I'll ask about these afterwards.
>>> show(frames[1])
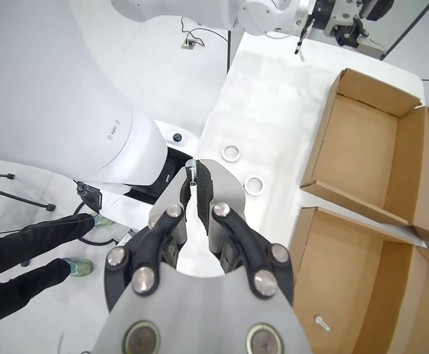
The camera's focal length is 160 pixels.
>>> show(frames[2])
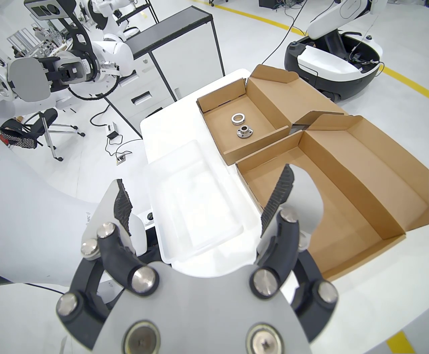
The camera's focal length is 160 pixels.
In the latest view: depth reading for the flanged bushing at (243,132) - 56.0 cm
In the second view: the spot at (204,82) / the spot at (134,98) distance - 46.7 cm
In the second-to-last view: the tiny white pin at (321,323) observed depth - 29.6 cm
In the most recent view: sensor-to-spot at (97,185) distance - 176.3 cm
